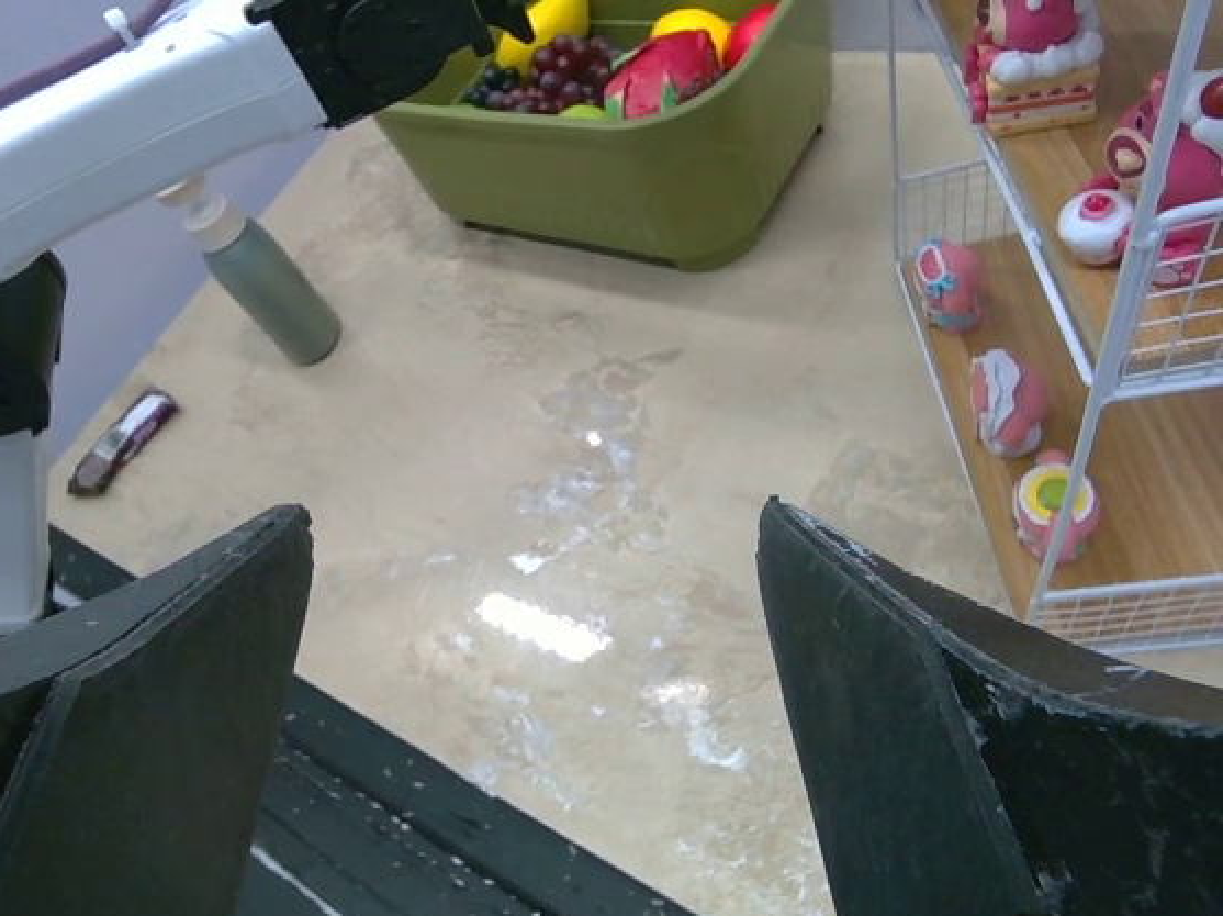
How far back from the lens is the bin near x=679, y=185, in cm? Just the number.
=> 61.1
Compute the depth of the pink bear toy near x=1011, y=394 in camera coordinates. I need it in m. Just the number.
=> 0.466
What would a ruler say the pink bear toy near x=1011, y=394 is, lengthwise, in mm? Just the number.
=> 59
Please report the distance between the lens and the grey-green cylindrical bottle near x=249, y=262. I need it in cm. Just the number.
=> 72.3
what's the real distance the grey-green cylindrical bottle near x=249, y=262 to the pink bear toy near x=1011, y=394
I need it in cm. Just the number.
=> 57.4
